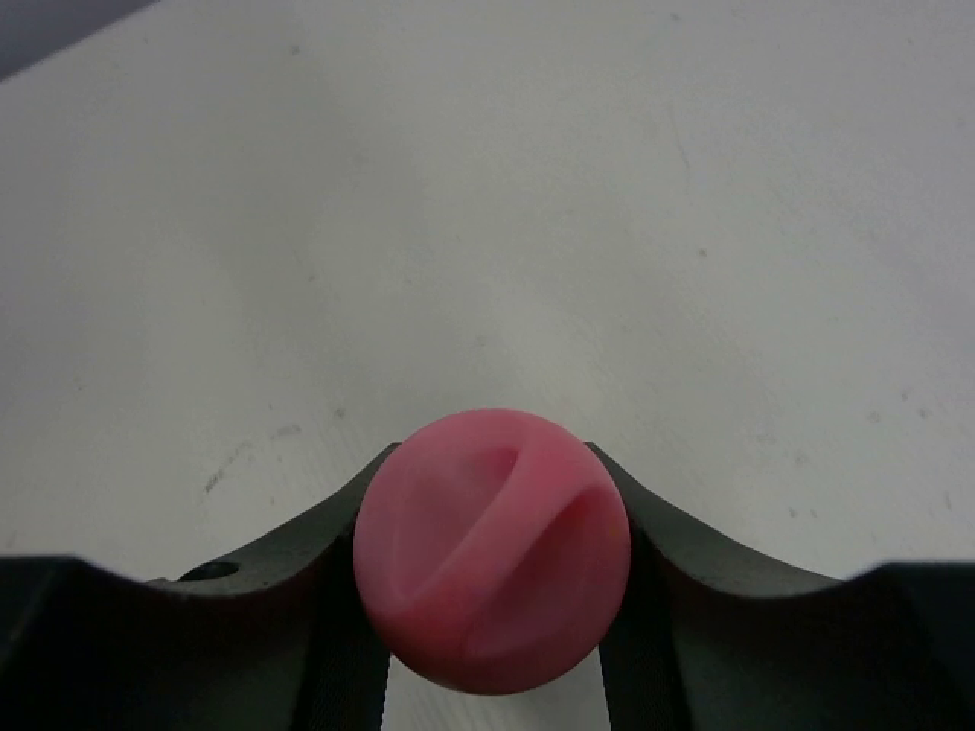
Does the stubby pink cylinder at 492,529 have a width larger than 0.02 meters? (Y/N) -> Y
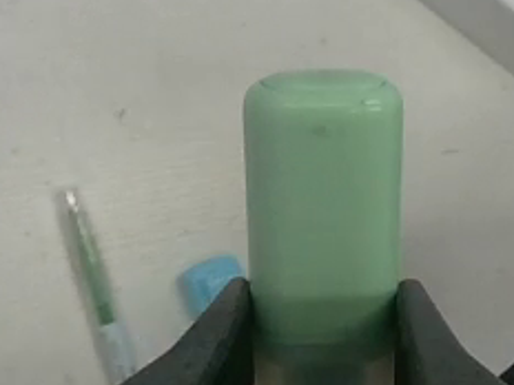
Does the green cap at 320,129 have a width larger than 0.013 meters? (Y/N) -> Y
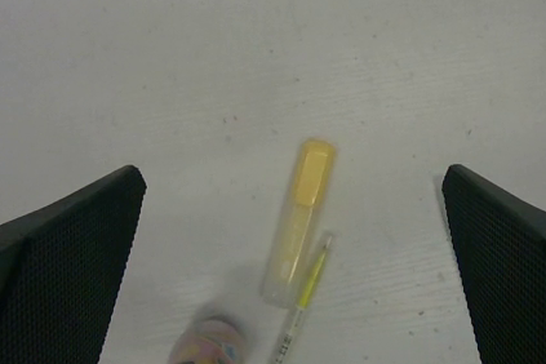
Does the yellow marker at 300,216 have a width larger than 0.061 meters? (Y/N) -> N
